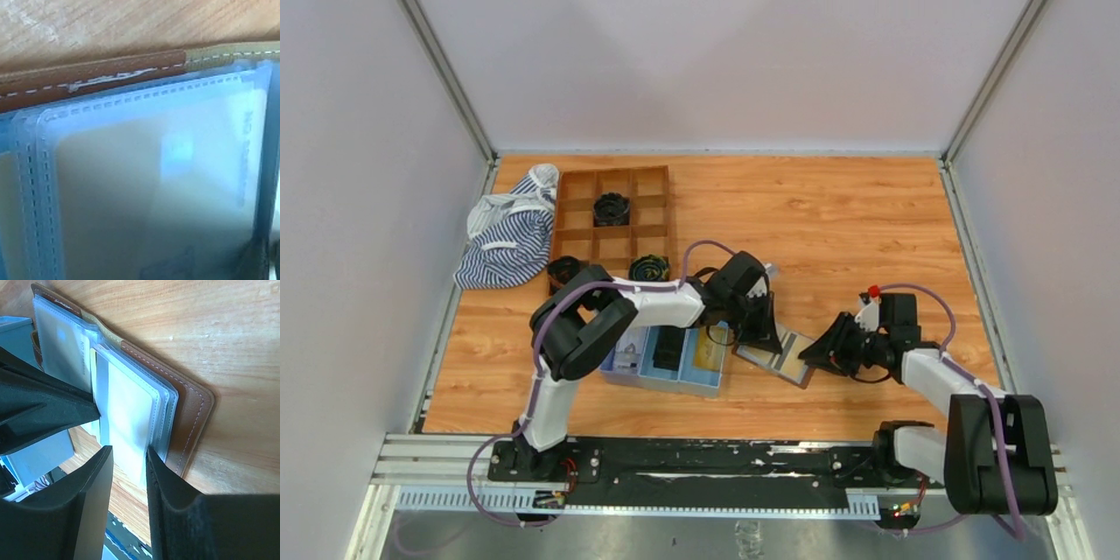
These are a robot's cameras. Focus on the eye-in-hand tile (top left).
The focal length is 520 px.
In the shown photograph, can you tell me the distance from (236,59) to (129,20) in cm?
2.9

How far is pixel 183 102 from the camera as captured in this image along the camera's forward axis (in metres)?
0.108

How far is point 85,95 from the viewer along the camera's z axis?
10.3cm

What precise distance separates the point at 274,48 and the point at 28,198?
0.071 meters

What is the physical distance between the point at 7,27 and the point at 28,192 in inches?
1.13

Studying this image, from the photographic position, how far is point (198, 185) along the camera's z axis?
0.117m

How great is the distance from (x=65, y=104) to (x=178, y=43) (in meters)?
0.033

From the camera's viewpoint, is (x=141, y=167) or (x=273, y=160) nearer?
(x=141, y=167)

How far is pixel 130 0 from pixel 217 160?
0.125 feet

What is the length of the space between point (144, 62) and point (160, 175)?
0.023 m

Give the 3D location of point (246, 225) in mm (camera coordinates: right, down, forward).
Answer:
(27, 22, 130)

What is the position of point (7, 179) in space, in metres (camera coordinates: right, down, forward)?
(-0.021, 0.007, 0.096)

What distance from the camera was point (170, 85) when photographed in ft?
0.351

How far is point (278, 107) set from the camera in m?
0.123

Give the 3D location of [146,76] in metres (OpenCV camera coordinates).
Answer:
(0.002, -0.013, 0.111)

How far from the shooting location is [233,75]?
0.115 m

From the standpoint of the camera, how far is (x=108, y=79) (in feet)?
0.349

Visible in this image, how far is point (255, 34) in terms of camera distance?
126mm

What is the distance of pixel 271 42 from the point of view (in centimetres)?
13.0
